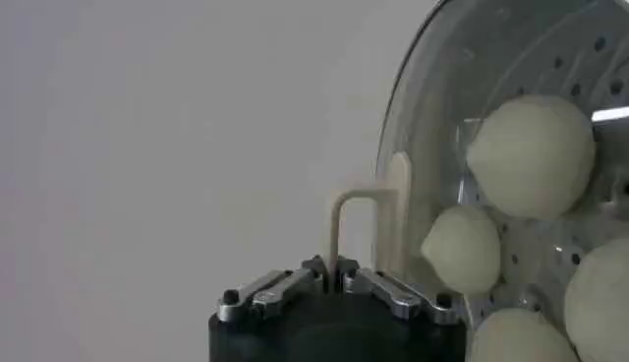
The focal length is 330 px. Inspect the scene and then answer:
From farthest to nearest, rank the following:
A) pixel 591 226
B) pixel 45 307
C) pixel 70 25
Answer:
pixel 45 307, pixel 70 25, pixel 591 226

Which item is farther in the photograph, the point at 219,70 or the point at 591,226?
the point at 219,70

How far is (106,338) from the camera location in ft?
1.650

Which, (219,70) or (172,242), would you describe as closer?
(219,70)

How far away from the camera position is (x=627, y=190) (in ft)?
0.534

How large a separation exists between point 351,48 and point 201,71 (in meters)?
0.212

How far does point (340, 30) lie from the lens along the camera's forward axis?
0.455 meters

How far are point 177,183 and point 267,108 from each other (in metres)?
0.176

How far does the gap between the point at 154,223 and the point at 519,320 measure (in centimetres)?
47.0

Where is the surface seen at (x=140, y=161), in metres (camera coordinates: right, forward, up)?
(-0.255, 0.479, 0.029)

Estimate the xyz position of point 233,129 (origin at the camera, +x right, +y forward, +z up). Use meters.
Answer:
(-0.113, 0.464, 0.074)

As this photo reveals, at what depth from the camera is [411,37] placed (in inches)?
18.15

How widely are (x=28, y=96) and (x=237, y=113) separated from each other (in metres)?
0.303

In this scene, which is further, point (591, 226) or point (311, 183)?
point (311, 183)

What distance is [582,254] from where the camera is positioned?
18.6cm

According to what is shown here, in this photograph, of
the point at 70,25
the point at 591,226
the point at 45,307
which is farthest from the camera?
the point at 45,307

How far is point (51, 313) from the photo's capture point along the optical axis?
0.500 metres

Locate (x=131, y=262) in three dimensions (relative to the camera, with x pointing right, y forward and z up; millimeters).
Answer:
(-279, 496, -124)

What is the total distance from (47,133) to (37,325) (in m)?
0.297

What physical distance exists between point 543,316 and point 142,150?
0.500 metres

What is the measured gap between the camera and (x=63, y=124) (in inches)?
18.45

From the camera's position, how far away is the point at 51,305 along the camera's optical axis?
1.638 ft

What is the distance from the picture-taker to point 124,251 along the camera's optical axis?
495 millimetres
